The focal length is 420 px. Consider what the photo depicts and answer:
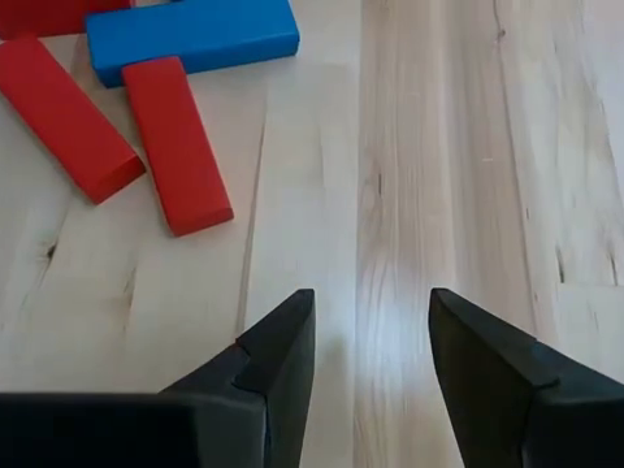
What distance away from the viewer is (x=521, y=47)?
0.734ft

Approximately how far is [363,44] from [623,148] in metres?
0.144

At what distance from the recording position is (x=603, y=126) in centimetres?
21.1

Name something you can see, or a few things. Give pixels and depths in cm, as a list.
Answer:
- blue bar (195, 37): 18.9 cm

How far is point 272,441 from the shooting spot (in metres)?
0.063

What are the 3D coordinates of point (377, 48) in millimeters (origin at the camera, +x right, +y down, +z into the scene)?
(34, -95, 214)

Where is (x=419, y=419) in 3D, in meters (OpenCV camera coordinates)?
(0.041, 0.071, 0.158)

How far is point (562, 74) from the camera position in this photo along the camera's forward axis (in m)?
0.220

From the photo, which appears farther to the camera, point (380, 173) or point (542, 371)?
point (380, 173)

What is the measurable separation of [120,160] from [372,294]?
0.113 metres

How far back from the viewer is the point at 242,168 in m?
0.186

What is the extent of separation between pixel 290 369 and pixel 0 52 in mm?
188

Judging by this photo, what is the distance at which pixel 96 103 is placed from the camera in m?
0.190

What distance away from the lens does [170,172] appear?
0.550 ft

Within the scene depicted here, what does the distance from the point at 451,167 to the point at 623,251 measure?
0.293 ft

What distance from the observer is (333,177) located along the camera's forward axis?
0.188m

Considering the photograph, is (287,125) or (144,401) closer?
(144,401)

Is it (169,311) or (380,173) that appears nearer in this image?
(169,311)
